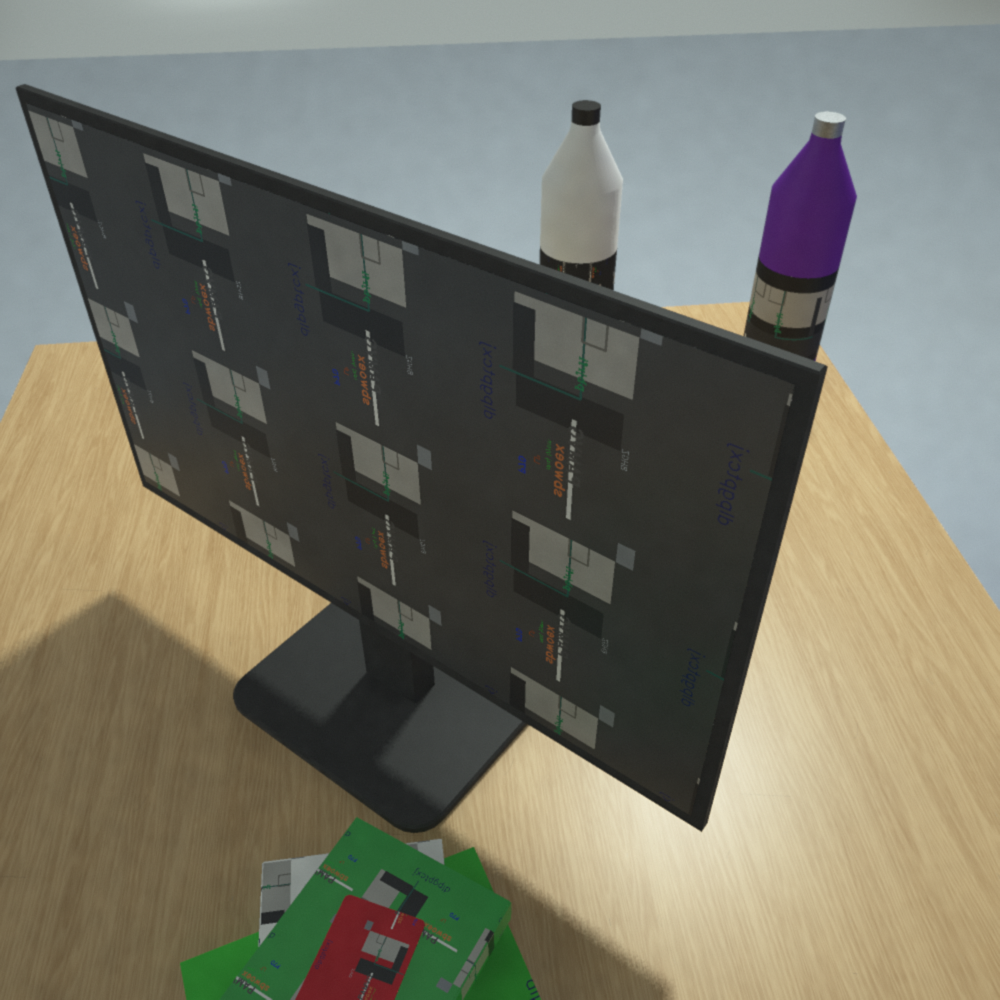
Q: How far back from the lens is the monitor located at (438,468)? Use a full sentence.
A: Relative to the camera, the monitor located at (438,468) sits at a depth of 23.1 inches.
Q: How much distance separates the camera from the surface at (436,863)? Use a full sentence.
A: The surface at (436,863) sits 24.5 inches from the camera.
Q: how far away is the surface at (416,858) from the monitor located at (438,468)
Use a full sentence.
A: The estimated distance from the surface at (416,858) to the monitor located at (438,468) is 10.0 inches.
Q: What's the depth of the surface at (703,436) in this frame? Use a full sentence.
A: The surface at (703,436) appears at a camera distance of 17.5 inches.
Q: What's the length of the vector from the surface at (365,823) to the bottle located at (803,243)? Use a full sentence.
A: The 3D distance between the surface at (365,823) and the bottle located at (803,243) comes to 29.0 inches.
Q: From the camera, how far is the bottle located at (803,243)? Use a full sentence.
A: From where the picture was taken, the bottle located at (803,243) is about 40.2 inches away.
